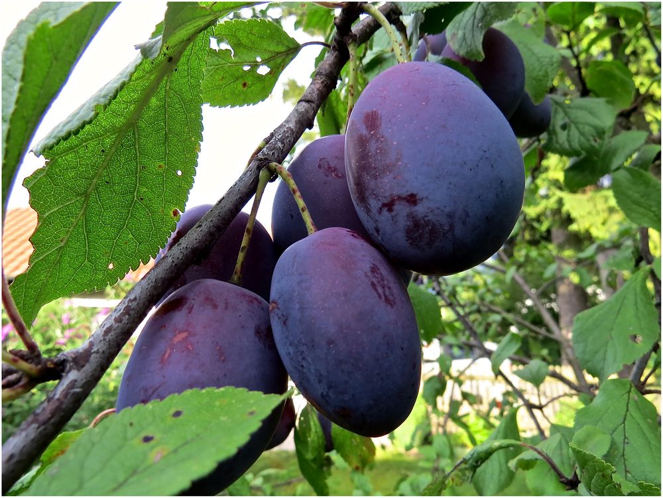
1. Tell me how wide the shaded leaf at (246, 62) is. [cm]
About 3 cm.
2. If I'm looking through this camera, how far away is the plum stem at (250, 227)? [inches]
About 7 in.
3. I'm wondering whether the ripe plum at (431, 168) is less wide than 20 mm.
No.
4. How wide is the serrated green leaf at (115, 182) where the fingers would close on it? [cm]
About 3 cm.
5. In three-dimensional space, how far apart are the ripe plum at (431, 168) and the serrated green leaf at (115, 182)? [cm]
About 7 cm.
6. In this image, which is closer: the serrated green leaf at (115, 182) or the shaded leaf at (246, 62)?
The serrated green leaf.
